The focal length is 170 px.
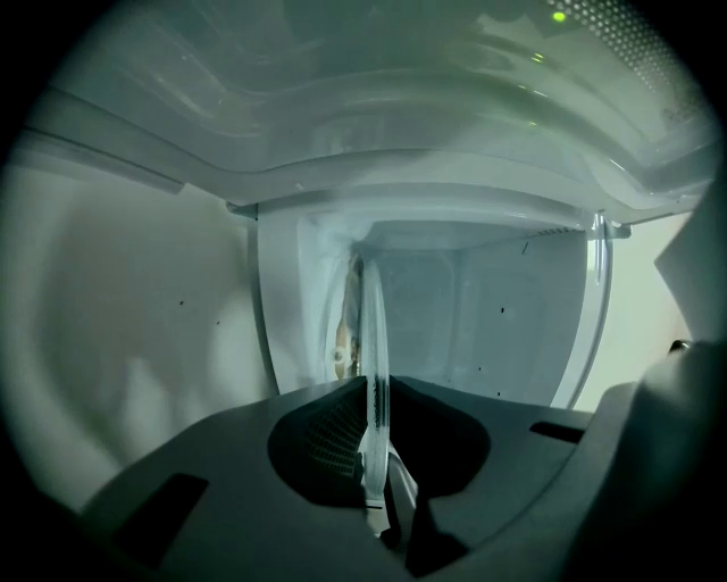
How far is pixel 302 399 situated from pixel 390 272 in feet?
0.829

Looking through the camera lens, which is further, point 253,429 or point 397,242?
point 397,242

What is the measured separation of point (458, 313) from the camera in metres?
0.287

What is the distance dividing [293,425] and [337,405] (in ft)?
0.079

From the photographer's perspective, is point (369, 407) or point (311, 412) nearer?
point (311, 412)

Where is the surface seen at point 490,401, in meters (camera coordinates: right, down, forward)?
(0.048, 0.045, 0.052)

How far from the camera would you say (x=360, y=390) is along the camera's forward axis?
0.090m

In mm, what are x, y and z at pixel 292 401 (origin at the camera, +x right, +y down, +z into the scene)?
(-33, 50, 63)

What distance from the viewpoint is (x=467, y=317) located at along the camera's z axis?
0.901ft

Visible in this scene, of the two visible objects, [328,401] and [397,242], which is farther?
[397,242]

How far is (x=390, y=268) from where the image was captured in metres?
0.296

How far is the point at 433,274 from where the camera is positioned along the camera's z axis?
28.9cm

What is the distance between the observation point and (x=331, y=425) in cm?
6.2

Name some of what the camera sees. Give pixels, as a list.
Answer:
- turntable plate (376,342)

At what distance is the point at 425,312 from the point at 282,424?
11.19 inches

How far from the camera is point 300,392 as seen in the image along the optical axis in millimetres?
74

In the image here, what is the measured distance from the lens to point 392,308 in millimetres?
305

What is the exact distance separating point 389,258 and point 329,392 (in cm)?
24.2
